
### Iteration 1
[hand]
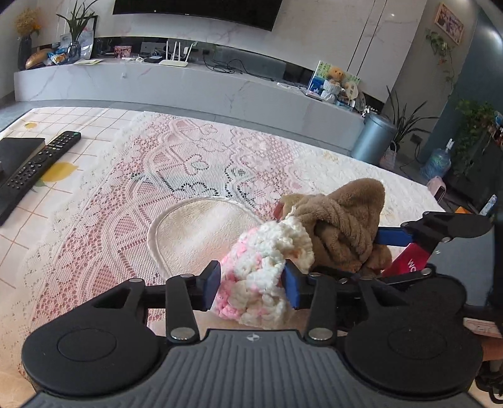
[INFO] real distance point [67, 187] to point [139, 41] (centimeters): 174.1
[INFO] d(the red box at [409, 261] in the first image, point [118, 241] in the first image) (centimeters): 31.4

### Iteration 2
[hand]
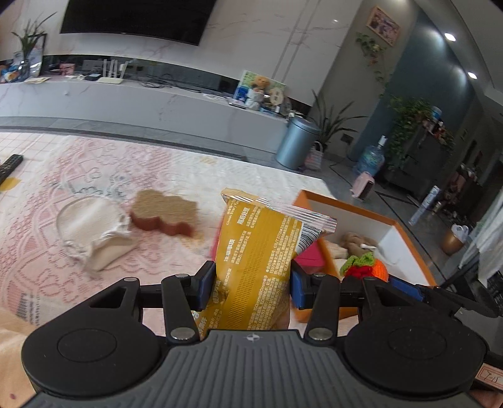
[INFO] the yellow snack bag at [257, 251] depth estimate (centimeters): 12.7
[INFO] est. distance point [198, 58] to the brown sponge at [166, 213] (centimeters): 166.7
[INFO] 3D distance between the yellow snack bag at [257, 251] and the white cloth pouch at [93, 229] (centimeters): 30.7

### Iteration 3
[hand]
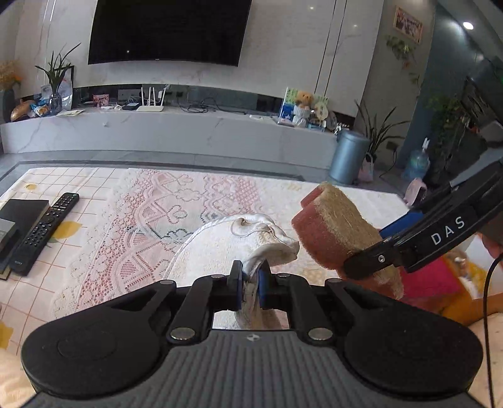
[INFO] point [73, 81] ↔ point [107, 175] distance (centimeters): 172.7

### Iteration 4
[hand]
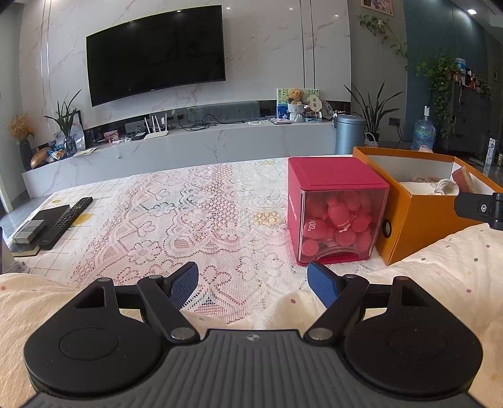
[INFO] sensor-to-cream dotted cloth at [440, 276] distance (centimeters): 14.6
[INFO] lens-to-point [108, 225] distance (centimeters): 41.5
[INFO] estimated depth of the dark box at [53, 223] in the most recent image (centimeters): 41.5
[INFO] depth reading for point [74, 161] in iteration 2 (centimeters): 40.8
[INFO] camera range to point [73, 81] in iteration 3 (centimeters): 129.9
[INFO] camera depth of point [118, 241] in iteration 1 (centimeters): 20.7
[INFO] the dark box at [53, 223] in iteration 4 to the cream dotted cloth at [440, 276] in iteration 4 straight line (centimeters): 69.7
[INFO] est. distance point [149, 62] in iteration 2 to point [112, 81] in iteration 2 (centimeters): 33.1
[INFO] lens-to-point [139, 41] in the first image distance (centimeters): 127.9
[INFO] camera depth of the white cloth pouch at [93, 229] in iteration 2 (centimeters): 30.5
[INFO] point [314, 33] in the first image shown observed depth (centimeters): 131.9
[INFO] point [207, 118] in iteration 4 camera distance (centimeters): 186.6
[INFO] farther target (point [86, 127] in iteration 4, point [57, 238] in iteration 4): point [86, 127] in iteration 4
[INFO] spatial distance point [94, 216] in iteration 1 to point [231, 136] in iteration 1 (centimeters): 29.3
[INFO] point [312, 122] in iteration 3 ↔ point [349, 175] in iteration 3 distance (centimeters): 52.5
